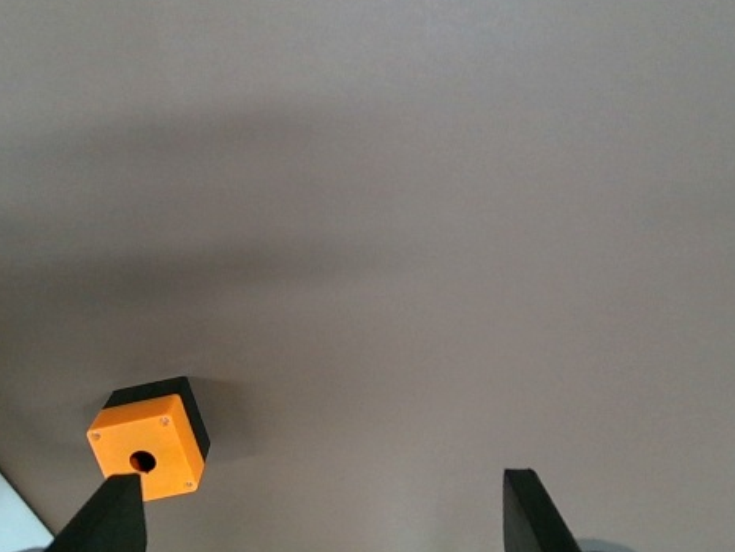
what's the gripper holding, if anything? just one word nothing
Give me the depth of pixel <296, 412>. Pixel <296, 412> lies at roughly 57.1 cm from the camera.
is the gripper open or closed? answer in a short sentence the gripper is open.
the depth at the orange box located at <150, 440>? The orange box located at <150, 440> is at a depth of 50.5 cm.
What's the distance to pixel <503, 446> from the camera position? Pixel <503, 446> sits 59.5 cm from the camera.
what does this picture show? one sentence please an orange and black box with a round hole in its face sits on a plain greyish surface, with two dark gripper fingers at the bottom of the view.
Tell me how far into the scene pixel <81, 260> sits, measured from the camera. Pixel <81, 260> appears at a camera distance of 51.0 cm.
